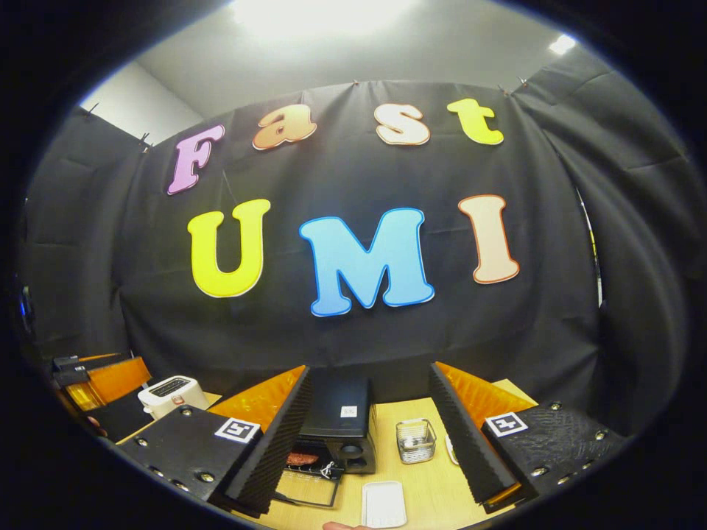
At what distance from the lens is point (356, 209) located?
635 mm

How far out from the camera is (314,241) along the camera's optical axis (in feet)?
2.077

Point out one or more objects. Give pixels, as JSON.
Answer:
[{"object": "small clear glass container", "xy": [416, 439]}, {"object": "pale wooden table", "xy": [431, 490]}, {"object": "white rectangular dish", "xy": [383, 504]}]

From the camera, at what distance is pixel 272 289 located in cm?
63.0

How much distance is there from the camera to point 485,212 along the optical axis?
59.5 cm

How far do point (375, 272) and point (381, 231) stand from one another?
0.127 metres

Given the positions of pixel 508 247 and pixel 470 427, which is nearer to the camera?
pixel 470 427

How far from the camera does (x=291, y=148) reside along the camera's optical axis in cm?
66.5

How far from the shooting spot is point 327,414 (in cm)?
34.3

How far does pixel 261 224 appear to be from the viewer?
643 mm

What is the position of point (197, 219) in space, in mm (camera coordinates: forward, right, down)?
(639, -516, -172)

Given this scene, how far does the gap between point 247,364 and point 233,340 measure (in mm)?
96

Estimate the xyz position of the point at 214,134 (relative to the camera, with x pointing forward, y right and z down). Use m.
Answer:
(0.692, -0.575, -0.609)

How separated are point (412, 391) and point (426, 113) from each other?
1062 millimetres

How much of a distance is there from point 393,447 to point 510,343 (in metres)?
0.474

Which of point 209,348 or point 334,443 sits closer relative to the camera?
point 334,443

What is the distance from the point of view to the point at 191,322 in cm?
61.0

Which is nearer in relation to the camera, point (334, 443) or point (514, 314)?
point (334, 443)
